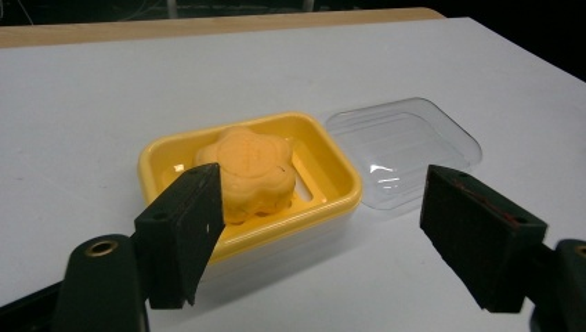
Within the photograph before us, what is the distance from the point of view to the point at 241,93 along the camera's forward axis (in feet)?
0.976

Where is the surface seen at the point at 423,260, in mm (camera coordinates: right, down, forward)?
(91, 66, 205)

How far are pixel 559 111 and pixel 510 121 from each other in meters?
0.094

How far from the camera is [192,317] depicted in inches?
6.30

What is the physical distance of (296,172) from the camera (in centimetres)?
23.2

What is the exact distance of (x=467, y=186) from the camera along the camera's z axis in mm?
81

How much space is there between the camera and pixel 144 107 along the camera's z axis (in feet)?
0.861

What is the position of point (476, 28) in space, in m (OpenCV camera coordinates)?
(0.338, -0.251, 0.544)

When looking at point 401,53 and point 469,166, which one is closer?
point 469,166

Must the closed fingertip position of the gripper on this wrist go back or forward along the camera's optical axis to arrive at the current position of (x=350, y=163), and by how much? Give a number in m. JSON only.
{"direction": "forward", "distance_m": 0.093}

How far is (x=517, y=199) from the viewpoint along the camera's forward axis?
10.22 inches

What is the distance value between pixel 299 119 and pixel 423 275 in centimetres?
14.0

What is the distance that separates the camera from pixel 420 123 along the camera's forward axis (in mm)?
311

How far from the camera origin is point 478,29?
1.765 ft

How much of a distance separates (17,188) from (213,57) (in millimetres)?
214

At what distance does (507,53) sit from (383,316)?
50.8cm

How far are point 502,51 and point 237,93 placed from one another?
45.4cm

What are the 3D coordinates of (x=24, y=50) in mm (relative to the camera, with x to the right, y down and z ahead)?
(-259, -111, 288)

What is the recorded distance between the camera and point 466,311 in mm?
186

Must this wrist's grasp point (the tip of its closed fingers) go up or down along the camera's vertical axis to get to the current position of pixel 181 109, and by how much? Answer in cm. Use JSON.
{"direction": "up", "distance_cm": 5.6}

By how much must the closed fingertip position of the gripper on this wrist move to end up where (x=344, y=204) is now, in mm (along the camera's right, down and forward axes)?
(22, 17, 71)

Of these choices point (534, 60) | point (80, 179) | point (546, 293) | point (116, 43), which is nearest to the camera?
point (546, 293)

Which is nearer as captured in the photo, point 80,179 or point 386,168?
point 80,179

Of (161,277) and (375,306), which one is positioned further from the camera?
(375,306)

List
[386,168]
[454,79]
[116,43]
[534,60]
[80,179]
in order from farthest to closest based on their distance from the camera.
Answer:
[534,60] > [454,79] > [116,43] > [386,168] > [80,179]

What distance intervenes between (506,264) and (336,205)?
0.117 metres

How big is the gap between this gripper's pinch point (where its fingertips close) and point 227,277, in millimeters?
100
